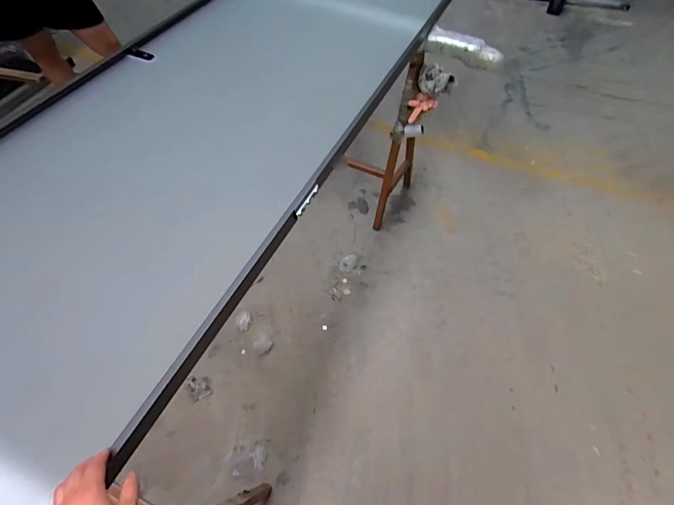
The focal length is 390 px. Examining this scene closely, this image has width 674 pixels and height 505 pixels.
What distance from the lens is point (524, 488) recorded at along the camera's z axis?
1.238 metres

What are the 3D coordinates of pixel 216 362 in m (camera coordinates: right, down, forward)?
(-0.457, 0.423, 1.485)

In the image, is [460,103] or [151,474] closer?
[151,474]

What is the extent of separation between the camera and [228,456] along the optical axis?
1.291 meters

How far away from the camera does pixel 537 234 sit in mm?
1770

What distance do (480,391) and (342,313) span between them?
612 millimetres

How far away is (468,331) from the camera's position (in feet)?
5.097

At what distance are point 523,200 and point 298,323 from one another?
1.195 m

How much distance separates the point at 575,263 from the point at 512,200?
1.287 ft

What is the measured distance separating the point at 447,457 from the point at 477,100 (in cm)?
192.9

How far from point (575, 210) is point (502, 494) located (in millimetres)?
1301

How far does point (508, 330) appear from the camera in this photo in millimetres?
1526

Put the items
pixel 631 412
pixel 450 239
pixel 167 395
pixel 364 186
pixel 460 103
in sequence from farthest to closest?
1. pixel 460 103
2. pixel 364 186
3. pixel 450 239
4. pixel 631 412
5. pixel 167 395

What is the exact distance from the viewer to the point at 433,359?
1.532m

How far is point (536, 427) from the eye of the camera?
1.351 metres

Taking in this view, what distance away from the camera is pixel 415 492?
1.247 meters

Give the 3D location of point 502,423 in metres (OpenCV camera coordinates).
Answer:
(0.607, 0.627, 1.396)

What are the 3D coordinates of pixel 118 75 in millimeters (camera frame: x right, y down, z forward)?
(-592, -481, 1071)

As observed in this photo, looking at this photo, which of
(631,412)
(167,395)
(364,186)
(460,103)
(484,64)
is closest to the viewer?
(167,395)

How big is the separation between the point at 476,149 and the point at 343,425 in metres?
1.753

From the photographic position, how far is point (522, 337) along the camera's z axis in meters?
1.500

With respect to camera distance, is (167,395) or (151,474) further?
(151,474)

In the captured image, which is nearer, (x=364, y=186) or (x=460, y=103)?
(x=364, y=186)
